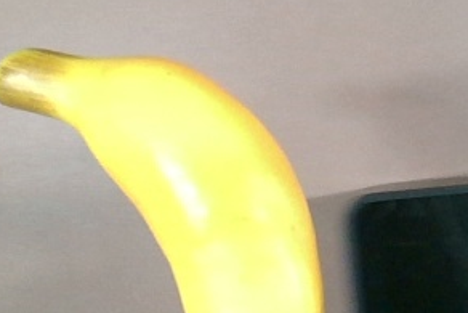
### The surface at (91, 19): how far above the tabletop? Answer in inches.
0.0 in

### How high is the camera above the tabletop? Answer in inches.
15.2 in

